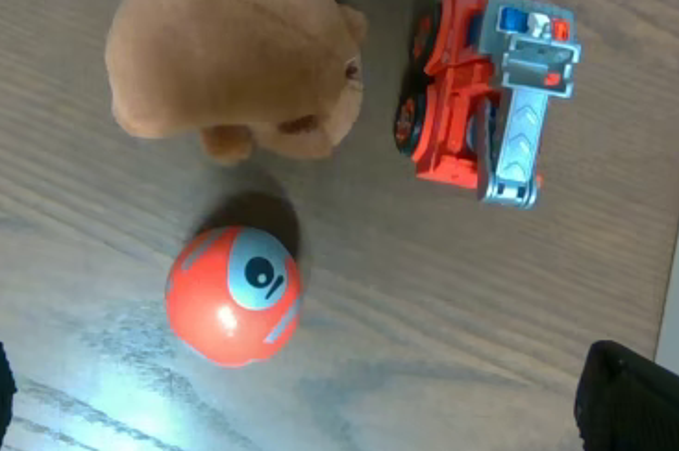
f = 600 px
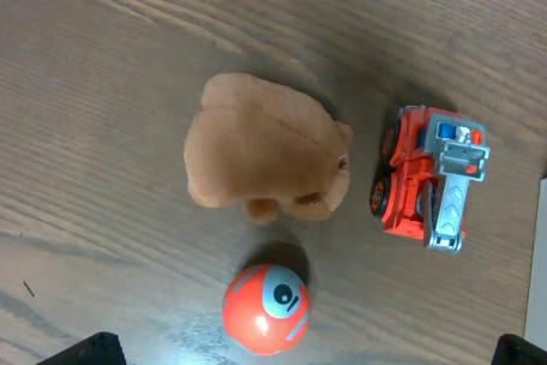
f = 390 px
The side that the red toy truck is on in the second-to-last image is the right.
